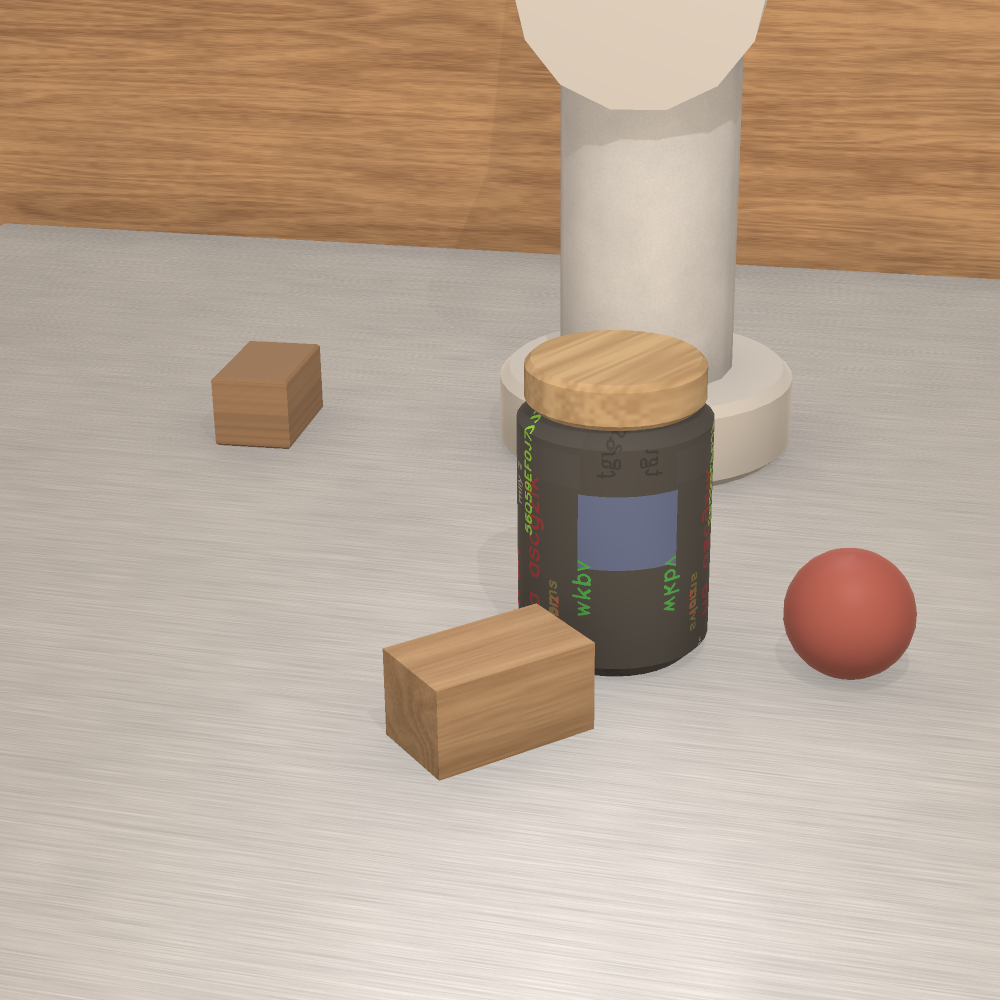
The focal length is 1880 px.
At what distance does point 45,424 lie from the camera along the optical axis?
84.2 cm

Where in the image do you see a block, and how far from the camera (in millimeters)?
[488,690], 558 millimeters

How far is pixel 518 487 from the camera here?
0.614 m

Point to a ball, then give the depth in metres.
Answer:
[849, 613], 0.590 metres

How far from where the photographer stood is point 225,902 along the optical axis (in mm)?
504

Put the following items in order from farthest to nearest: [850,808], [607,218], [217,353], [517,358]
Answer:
[217,353] > [517,358] > [607,218] > [850,808]

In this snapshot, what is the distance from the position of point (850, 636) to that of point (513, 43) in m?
0.555

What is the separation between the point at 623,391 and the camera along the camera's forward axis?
0.576 m

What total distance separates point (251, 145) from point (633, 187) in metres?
0.432

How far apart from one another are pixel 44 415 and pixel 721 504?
1.035 ft

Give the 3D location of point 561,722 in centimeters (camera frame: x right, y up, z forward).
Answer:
(1.9, -6.9, 57.8)

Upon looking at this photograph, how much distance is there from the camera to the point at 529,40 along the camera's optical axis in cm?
70.5

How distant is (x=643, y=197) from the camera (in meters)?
0.737

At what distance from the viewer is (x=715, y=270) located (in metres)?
0.759

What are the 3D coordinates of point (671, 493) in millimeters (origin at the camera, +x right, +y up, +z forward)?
(54, 2, 590)

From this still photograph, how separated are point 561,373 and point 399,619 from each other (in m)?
0.121

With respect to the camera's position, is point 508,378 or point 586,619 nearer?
point 586,619

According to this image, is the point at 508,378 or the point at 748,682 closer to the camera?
the point at 748,682

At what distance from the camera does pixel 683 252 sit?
74.7cm
